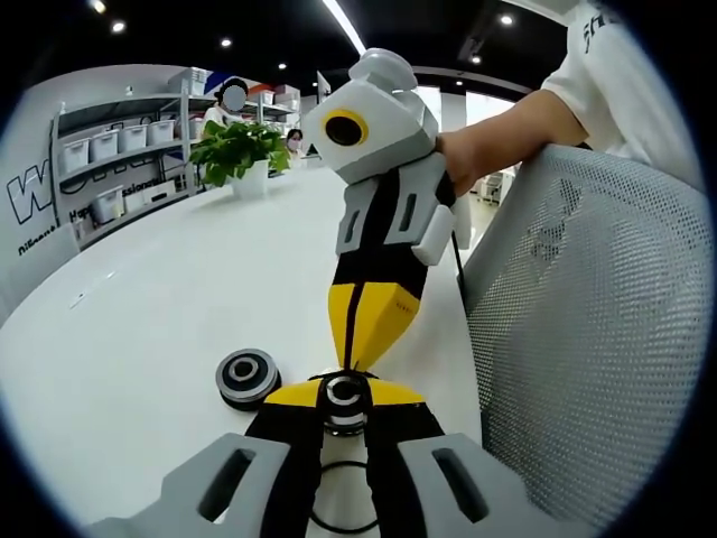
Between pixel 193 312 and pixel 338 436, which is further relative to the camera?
pixel 193 312

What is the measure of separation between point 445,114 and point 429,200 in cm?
584.9

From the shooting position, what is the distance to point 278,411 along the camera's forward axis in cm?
7.5

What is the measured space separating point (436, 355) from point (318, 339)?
0.092 meters

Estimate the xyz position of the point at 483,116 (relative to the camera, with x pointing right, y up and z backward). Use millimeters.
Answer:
(3012, 3653, -4001)

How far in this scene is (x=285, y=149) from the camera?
2.406ft

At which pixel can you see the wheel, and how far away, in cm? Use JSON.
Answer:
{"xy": [346, 396], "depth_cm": 12.0}

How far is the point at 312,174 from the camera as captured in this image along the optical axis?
1.252 m

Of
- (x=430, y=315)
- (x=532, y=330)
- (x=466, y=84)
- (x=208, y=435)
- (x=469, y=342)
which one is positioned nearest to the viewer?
(x=208, y=435)

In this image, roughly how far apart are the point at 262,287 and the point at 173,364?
0.426ft

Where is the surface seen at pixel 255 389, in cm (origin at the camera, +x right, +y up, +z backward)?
(-5.7, -6.8, -11.8)

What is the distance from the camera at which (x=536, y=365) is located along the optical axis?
0.122 meters

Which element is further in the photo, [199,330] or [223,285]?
[223,285]

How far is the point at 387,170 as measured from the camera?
15.2cm

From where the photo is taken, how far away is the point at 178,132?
5.453 ft

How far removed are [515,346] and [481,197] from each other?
16.873 ft

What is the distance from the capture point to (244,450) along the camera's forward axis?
1.94 inches

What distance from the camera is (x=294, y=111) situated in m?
3.560
